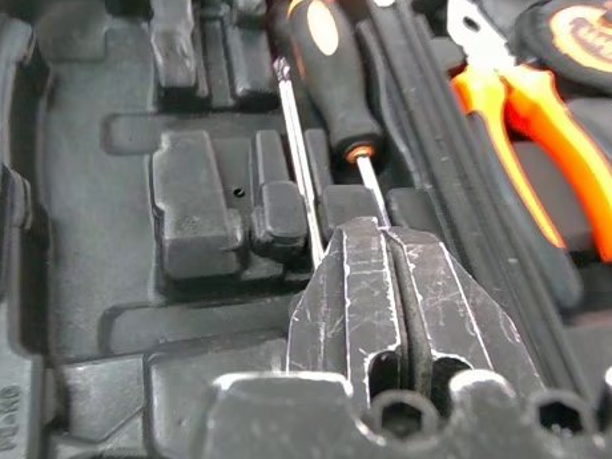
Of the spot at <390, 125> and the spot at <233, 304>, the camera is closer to the spot at <233, 304>.
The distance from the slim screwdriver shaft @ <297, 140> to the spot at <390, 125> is 3.4 cm.
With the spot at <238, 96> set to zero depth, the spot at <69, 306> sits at -4.7 cm.
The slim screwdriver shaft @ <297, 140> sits 18.2 cm from the camera.
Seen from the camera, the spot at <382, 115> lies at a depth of 18.9 cm.
